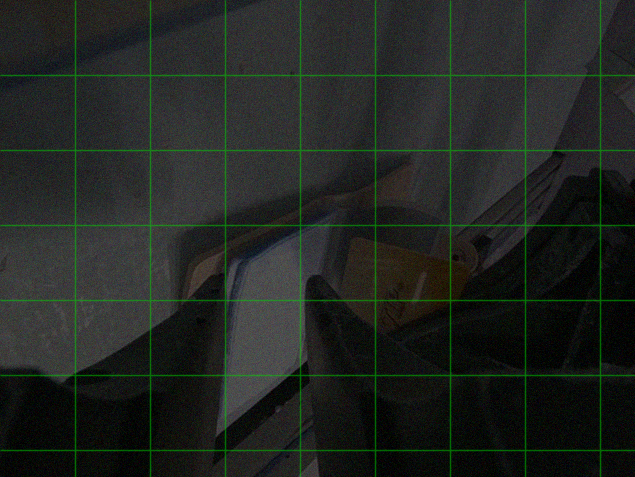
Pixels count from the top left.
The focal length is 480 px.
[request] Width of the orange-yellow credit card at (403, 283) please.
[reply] 5.1 cm
